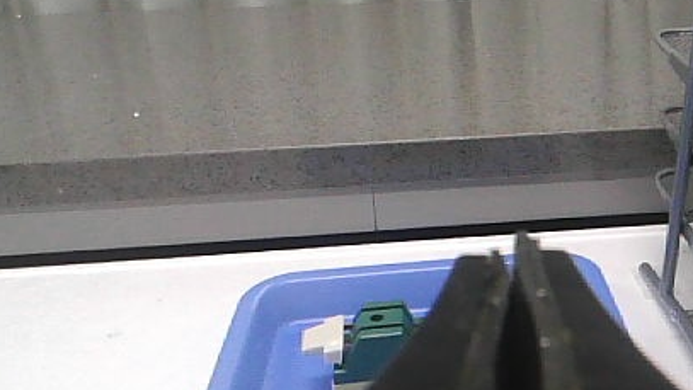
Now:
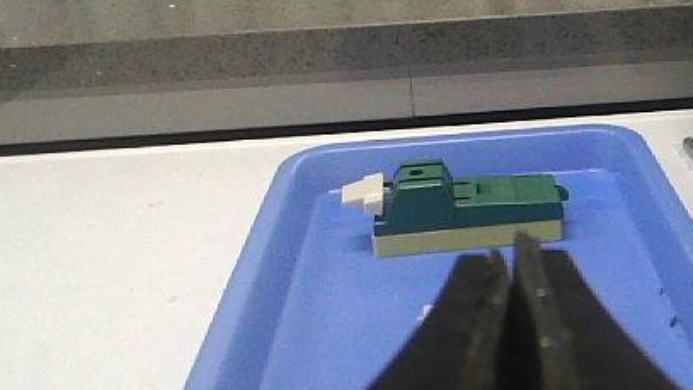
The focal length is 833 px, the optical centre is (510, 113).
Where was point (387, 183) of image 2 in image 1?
[347, 326]
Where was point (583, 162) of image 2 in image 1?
hidden
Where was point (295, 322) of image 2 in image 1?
out of view
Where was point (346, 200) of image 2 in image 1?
[307, 347]
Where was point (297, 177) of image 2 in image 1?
[258, 312]
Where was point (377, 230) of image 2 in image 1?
[336, 378]
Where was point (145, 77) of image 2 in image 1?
[107, 195]
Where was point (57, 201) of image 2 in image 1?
[13, 330]
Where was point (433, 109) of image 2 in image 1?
[395, 224]
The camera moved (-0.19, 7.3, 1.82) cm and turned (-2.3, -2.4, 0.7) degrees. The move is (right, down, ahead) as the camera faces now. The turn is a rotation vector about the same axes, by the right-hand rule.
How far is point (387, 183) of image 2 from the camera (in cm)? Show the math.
Same point in image 1: (347, 326)
Lens distortion: small
Without the rotation = (347, 326) rotated by (2.3, 2.4, -0.7) degrees = (387, 291)
Shift in y = 291 − 183 = 108 px
Pixels from centre = 291 − 113 = 178 px
Depth = (focal length × move down − pixels from centre × move ahead) / shift = (833 × 7.3 − 178 × 1.82) / 108 = (6080.9 − 323.96) / 108 = 5756.94 / 108 = 53.3 cm
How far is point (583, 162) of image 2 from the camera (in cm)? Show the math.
Same point in image 1: hidden, so can't triangulate
Depth ≈ 62.2 cm
